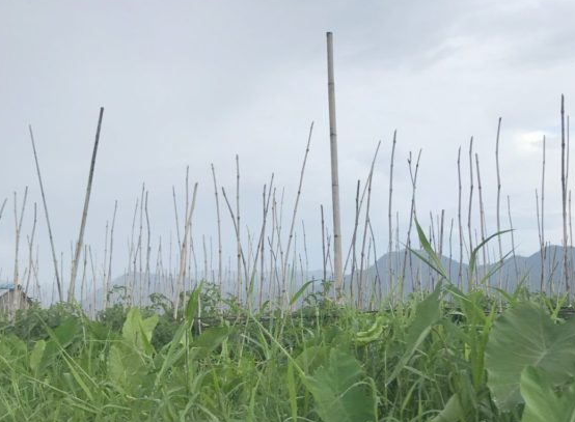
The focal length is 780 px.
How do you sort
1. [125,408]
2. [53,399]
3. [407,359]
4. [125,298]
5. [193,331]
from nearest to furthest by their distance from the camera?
[407,359]
[125,408]
[53,399]
[193,331]
[125,298]

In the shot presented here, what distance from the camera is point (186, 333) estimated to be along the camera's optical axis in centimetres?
182

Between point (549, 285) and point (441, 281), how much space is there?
136 inches

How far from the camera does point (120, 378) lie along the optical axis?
1986 millimetres

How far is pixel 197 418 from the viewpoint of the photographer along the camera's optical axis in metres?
1.65

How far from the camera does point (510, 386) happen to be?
124 centimetres

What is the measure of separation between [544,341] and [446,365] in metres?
0.29

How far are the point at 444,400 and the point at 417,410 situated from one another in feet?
0.24

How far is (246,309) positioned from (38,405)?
0.62 metres

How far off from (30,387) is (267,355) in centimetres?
84

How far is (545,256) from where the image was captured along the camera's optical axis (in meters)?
4.92

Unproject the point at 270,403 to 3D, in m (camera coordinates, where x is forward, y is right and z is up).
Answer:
(1.70, -0.04, -0.42)

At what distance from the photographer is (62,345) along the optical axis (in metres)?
2.47

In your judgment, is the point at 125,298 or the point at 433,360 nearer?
the point at 433,360

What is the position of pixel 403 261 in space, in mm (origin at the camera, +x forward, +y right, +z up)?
(5544, 835, -369)

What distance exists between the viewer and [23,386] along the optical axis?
2306mm

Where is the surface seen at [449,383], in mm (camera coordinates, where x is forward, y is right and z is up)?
(1529, 327, -348)

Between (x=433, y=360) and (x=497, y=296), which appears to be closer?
(x=433, y=360)

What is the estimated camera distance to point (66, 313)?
3.84 meters

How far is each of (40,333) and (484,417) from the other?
274cm

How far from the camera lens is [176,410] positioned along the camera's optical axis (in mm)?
1671

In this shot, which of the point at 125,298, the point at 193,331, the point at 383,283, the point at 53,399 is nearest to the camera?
the point at 53,399

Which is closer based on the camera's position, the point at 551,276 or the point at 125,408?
the point at 125,408
